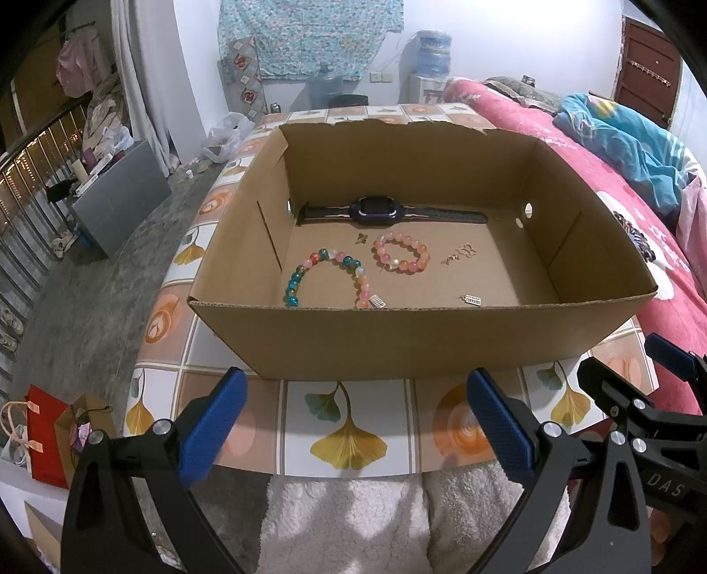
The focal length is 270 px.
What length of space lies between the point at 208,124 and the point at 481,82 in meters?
1.64

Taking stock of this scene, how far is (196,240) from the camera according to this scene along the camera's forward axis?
0.985 feet

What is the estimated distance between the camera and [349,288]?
251mm

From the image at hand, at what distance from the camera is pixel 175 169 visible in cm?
146.6

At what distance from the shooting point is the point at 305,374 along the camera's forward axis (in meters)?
0.19

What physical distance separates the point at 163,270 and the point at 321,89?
1.65 meters

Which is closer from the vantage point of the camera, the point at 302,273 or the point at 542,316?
the point at 542,316

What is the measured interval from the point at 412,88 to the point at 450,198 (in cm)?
200.3

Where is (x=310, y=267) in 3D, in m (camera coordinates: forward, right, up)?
(0.265, -0.043, 0.030)

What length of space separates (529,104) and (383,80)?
59.95 inches

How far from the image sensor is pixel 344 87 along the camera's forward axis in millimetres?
1617

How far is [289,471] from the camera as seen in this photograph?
0.16 m

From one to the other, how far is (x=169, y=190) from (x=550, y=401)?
6.043 ft

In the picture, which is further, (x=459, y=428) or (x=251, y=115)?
(x=251, y=115)

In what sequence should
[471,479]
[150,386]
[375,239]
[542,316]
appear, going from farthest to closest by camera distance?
[375,239] → [150,386] → [471,479] → [542,316]

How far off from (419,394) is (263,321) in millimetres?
134

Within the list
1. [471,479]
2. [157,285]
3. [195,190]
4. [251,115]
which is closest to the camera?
[471,479]

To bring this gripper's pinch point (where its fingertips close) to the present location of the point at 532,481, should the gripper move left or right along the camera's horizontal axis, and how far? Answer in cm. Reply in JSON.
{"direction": "right", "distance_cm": 4.7}

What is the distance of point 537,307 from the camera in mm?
105

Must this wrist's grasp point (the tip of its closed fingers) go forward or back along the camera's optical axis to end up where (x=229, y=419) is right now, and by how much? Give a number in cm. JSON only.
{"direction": "back", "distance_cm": 4.3}

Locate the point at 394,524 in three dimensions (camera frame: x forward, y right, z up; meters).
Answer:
(0.149, 0.030, -0.171)

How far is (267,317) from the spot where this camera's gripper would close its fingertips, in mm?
48

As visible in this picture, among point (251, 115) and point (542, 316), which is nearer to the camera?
point (542, 316)

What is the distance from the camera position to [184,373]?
0.667 ft

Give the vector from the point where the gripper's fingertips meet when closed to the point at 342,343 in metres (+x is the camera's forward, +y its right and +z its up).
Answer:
(0.007, -0.006, 0.011)

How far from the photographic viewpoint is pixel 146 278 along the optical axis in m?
0.92

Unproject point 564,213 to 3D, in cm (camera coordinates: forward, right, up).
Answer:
(20.7, 21.6, 8.7)
